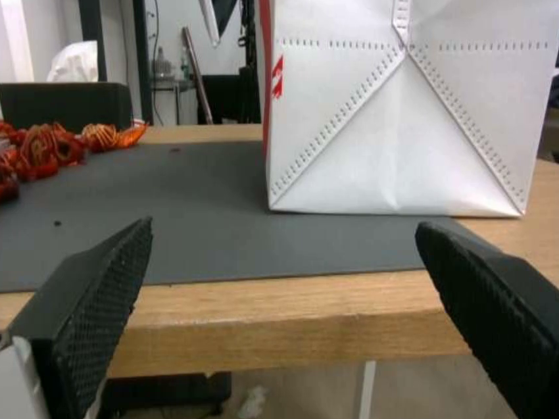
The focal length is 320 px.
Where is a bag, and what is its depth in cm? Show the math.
Position in the image: (400, 108)
Opposite edges: (269, 92), (548, 97)
Size in the image = sqrt((548 - 269)^2 + (97 - 92)^2) = 279 px
Actual size: about 19.0 cm
Depth = focal length * actual size / size in the image = 320 * 19.0 / 279 = 21.8 cm
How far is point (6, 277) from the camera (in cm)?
18.2
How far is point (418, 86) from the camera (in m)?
0.228
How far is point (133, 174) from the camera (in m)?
0.370
